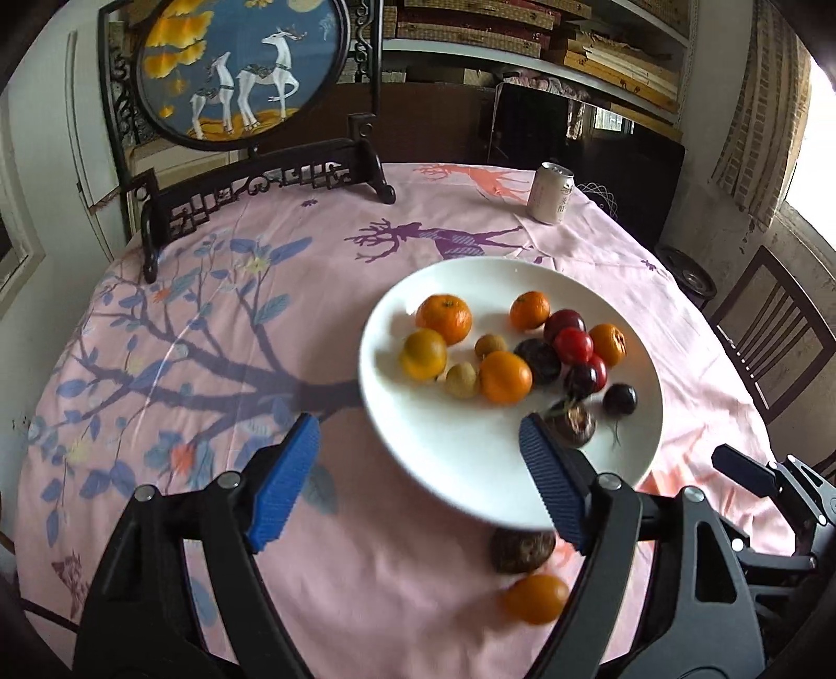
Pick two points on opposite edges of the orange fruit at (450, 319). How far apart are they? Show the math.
True span ≈ 4.4 cm
Edge pixels: (422, 302), (469, 331)
Apparent span = sqrt((469 - 422)^2 + (331 - 302)^2) = 55 px
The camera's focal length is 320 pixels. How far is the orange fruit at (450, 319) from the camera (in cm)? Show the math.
Depth = focal length * true span / apparent span = 320 * 4.4 / 55 = 25.6 cm
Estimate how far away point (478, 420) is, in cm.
22.5
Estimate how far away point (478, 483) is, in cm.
18.8
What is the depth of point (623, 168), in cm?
100.8
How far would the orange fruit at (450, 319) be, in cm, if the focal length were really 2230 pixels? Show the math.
Depth = focal length * true span / apparent span = 2230 * 4.4 / 55 = 178.4 cm
